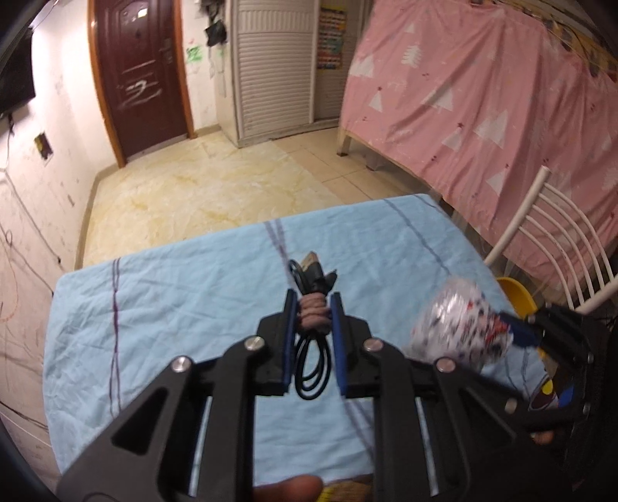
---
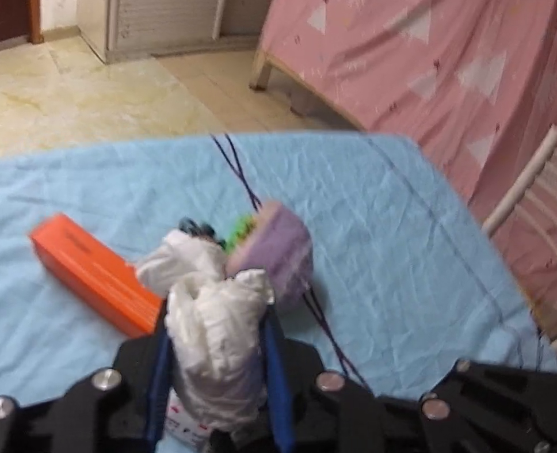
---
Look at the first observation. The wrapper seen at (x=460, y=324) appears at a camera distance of nine centimetres.
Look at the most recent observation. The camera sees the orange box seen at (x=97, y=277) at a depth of fifteen centimetres.
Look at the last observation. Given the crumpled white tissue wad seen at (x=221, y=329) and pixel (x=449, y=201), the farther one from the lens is pixel (x=449, y=201).
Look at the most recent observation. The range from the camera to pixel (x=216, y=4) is one hundred ninety-one centimetres.
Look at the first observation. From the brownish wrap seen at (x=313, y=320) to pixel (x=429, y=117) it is one hundred forty-six centimetres.
